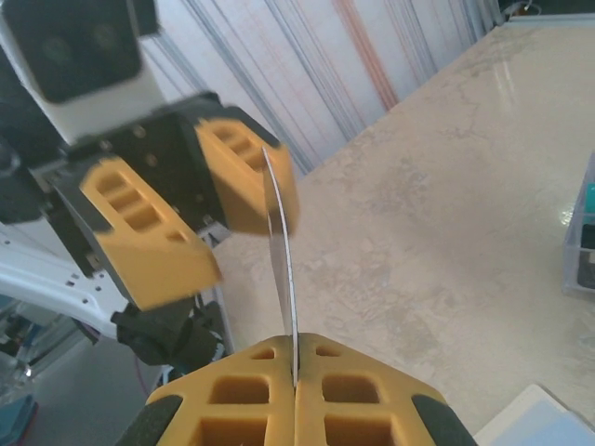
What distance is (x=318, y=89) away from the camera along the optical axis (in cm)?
71.9

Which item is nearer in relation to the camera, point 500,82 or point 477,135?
point 477,135

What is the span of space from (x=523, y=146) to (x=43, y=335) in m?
1.087

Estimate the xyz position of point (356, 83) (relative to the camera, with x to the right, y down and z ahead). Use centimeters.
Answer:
(12.3, -27.7, 73.6)

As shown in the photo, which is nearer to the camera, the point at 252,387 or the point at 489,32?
the point at 252,387

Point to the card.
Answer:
(281, 269)

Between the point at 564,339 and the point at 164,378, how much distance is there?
0.499 meters

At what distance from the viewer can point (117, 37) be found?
146mm

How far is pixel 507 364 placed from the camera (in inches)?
12.17

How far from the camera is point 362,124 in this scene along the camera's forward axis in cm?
77.9

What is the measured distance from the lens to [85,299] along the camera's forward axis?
0.405m

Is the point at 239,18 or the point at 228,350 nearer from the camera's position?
the point at 228,350

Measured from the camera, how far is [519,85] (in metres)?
0.550

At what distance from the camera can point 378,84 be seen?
0.750m

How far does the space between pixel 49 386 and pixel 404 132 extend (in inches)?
32.78

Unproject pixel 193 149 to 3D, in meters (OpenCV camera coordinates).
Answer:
(-0.049, -0.035, 0.178)

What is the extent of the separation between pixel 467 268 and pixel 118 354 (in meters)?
0.602

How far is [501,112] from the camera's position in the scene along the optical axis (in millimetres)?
528
